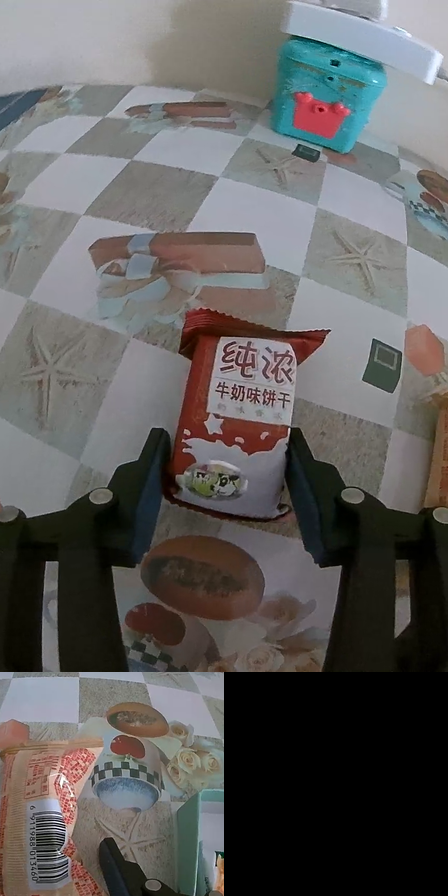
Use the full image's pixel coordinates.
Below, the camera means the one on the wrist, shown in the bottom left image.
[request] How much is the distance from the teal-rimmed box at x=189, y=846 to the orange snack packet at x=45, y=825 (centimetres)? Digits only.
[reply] 8.0
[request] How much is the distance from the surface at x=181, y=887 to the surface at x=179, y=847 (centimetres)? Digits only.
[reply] 2.6
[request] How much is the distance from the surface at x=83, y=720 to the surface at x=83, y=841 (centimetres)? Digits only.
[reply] 9.5
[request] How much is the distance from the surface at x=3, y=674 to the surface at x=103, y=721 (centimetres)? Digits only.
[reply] 11.9
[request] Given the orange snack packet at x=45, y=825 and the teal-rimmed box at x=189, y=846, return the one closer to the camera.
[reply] orange snack packet
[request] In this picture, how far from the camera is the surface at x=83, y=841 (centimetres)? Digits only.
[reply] 13.0
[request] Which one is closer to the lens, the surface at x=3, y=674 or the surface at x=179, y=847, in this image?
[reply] surface at x=179, y=847
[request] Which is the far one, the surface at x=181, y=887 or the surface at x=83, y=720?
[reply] surface at x=83, y=720
